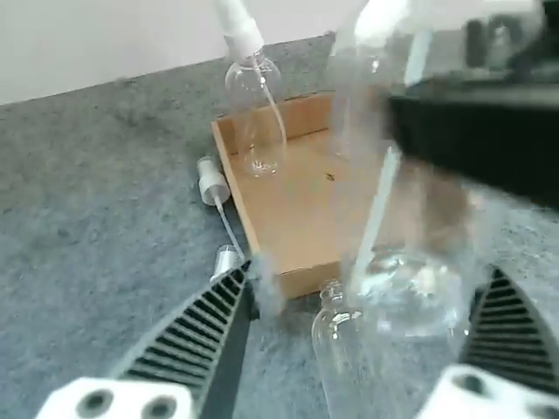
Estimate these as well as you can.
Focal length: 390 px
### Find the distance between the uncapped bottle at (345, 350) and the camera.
approx. 9.8 inches

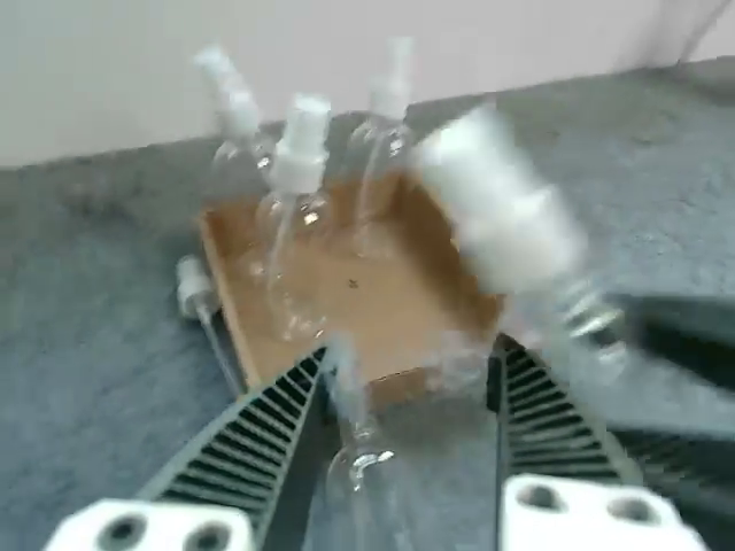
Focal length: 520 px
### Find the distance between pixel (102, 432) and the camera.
approx. 10.2 inches

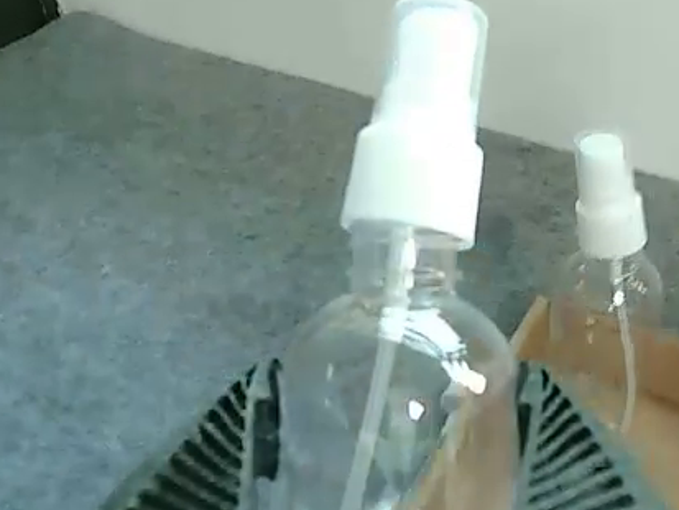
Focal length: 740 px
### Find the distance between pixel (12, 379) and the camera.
approx. 15.7 inches

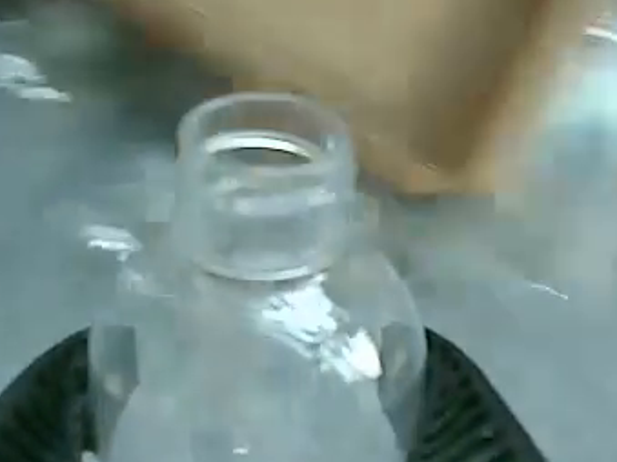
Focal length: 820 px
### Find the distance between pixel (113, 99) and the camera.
approx. 9.0 inches

